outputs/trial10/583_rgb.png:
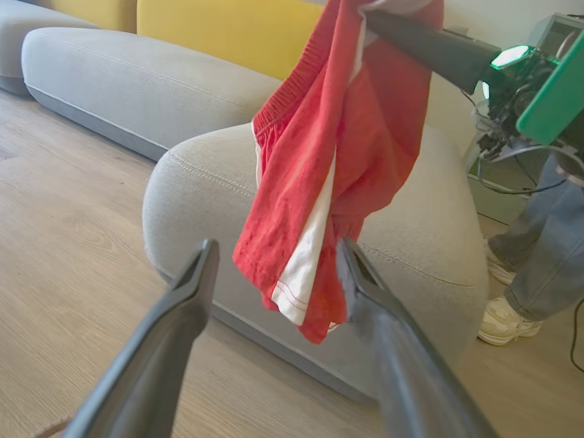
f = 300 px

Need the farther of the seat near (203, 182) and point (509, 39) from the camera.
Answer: Of the seat near (203, 182) and point (509, 39), the one sitting further away is point (509, 39).
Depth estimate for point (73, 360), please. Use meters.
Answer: The estimated depth of point (73, 360) from the camera is 0.502 m.
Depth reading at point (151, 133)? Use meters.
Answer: Point (151, 133) lies at roughly 0.986 m from the camera.
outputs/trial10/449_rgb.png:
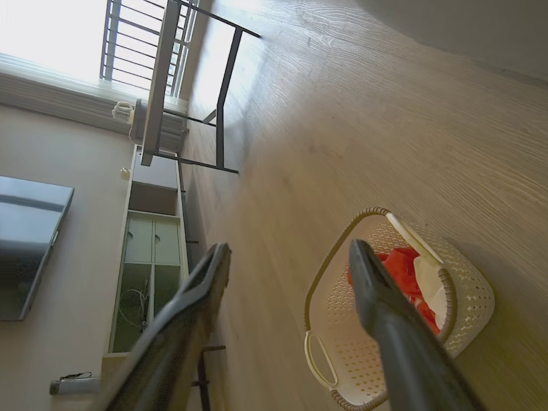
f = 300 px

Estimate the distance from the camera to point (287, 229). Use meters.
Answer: Looking through the camera, point (287, 229) is about 1.021 m away.
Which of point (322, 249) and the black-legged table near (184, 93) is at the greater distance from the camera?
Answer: Between point (322, 249) and the black-legged table near (184, 93), the one lying at greater depth is the black-legged table near (184, 93).
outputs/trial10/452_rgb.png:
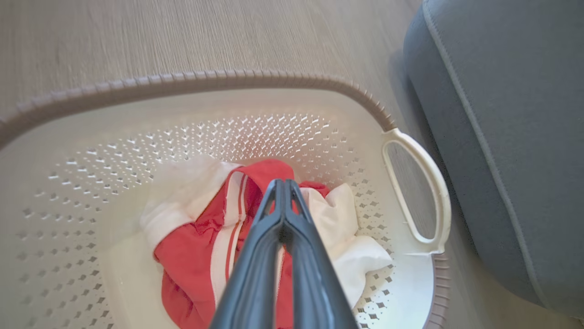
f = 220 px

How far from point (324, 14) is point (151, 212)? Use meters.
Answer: The distance from point (151, 212) to point (324, 14) is 0.473 m.
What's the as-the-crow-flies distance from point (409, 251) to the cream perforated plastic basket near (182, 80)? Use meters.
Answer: A straight line from point (409, 251) to the cream perforated plastic basket near (182, 80) would be 0.243 m long.
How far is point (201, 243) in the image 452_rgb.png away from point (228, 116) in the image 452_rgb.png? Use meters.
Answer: distance from point (201, 243) in the image 452_rgb.png to point (228, 116) in the image 452_rgb.png is roughly 0.123 m
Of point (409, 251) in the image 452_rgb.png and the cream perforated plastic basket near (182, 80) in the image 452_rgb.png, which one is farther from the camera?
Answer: Comparing the cream perforated plastic basket near (182, 80) in the image 452_rgb.png with point (409, 251) in the image 452_rgb.png, the object at greater depth is point (409, 251) in the image 452_rgb.png.
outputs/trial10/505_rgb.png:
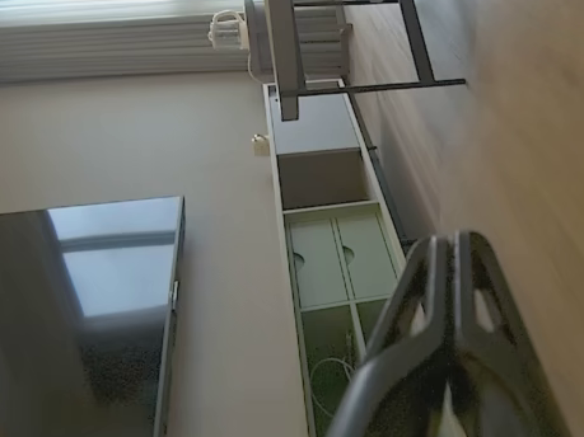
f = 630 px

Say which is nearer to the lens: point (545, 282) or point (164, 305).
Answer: Of point (545, 282) and point (164, 305), the camera is closer to point (545, 282).
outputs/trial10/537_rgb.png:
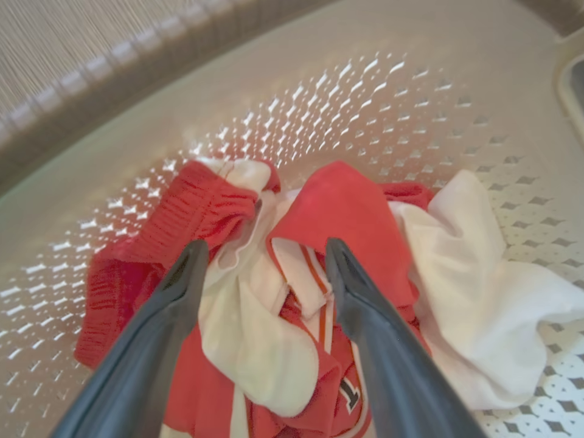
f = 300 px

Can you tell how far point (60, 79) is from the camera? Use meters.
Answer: From the look of it, point (60, 79) is 0.211 m from the camera.
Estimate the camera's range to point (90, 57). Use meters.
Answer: Measured from the camera, point (90, 57) is 0.216 m away.
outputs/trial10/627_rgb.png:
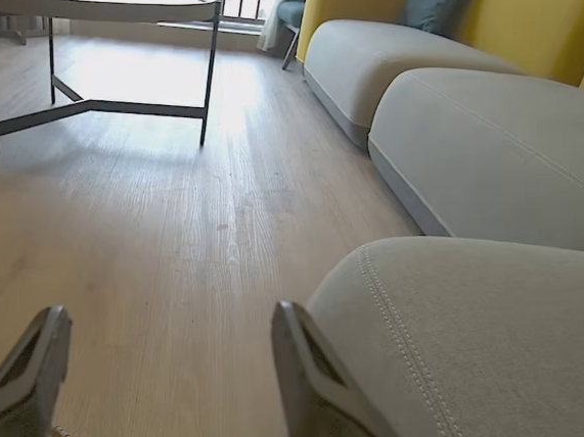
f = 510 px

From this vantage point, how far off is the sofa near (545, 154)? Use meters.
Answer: The distance from the camera to the sofa near (545, 154) is 0.979 m.
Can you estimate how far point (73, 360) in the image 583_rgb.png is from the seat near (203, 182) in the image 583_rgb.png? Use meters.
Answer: Measured point to point, the seat near (203, 182) in the image 583_rgb.png and point (73, 360) in the image 583_rgb.png are 0.385 m apart.
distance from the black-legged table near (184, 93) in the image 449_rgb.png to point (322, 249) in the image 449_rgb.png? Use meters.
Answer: The Euclidean distance from the black-legged table near (184, 93) in the image 449_rgb.png to point (322, 249) in the image 449_rgb.png measures 3.487 m.
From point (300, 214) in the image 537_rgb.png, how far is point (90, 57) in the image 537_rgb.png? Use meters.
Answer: From point (300, 214) in the image 537_rgb.png to point (90, 57) in the image 537_rgb.png it is 0.217 m.
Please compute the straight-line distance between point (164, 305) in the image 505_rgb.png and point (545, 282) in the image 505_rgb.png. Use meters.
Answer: The distance of point (164, 305) in the image 505_rgb.png from point (545, 282) in the image 505_rgb.png is about 1.391 m.
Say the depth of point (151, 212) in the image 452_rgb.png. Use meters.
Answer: Point (151, 212) in the image 452_rgb.png appears at a camera distance of 0.224 m.
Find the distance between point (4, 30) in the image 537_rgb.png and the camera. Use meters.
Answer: The z-distance from the camera to point (4, 30) in the image 537_rgb.png is 0.203 m.
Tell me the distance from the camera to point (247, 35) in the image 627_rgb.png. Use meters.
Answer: Point (247, 35) in the image 627_rgb.png sits 3.752 m from the camera.
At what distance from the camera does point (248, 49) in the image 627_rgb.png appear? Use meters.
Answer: From where the picture was taken, point (248, 49) in the image 627_rgb.png is about 3.752 m away.
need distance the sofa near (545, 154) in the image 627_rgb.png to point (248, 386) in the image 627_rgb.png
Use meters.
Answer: Taking depth into account, the sofa near (545, 154) in the image 627_rgb.png and point (248, 386) in the image 627_rgb.png are 0.632 m apart.
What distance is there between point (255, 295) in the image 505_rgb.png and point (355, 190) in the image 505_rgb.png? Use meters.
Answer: The direct distance between point (255, 295) in the image 505_rgb.png and point (355, 190) in the image 505_rgb.png works out to 0.540 m.
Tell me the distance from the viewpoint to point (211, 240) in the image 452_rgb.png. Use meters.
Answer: The range from the camera to point (211, 240) in the image 452_rgb.png is 0.218 m.
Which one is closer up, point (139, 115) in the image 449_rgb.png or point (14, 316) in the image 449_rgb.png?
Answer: Out of point (139, 115) in the image 449_rgb.png and point (14, 316) in the image 449_rgb.png, closest to the camera is point (14, 316) in the image 449_rgb.png.
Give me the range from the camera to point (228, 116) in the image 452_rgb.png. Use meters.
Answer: From the look of it, point (228, 116) in the image 452_rgb.png is 0.195 m from the camera.
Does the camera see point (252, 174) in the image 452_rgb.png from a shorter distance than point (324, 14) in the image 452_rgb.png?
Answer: yes
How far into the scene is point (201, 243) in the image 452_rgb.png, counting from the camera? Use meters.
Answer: Point (201, 243) in the image 452_rgb.png sits 0.213 m from the camera.
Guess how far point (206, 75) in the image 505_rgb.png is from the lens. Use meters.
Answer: Measured from the camera, point (206, 75) in the image 505_rgb.png is 3.878 m away.
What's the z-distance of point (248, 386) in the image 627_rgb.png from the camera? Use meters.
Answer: From where the picture was taken, point (248, 386) in the image 627_rgb.png is about 0.798 m away.
